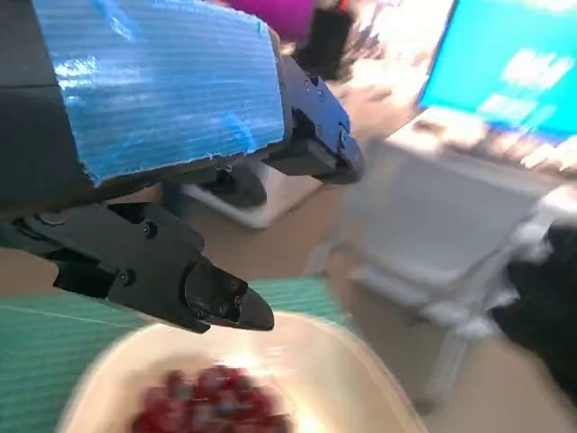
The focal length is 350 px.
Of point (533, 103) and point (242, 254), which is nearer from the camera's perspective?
point (533, 103)

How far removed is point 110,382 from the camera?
23.7cm

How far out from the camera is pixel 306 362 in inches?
13.14

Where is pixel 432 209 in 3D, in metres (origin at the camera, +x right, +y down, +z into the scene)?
(0.422, -0.026, 1.025)

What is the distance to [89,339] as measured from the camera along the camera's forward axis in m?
0.325

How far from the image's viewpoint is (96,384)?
22.5cm

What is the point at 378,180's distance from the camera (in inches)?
40.61

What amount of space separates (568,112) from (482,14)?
1.242ft

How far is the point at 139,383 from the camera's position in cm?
26.0

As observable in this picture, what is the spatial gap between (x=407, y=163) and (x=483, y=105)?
336 mm

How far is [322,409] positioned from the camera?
0.309m

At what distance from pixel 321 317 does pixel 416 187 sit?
686 millimetres

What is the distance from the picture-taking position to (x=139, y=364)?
26.2 cm

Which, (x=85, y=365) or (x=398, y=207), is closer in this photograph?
(x=85, y=365)

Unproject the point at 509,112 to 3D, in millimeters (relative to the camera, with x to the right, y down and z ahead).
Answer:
(671, -321, 1056)

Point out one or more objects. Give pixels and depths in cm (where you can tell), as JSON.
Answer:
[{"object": "grapes", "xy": [212, 409]}, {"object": "plate", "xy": [361, 379], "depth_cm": 30.5}]

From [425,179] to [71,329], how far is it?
0.909m

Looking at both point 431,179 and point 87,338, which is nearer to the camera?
point 87,338
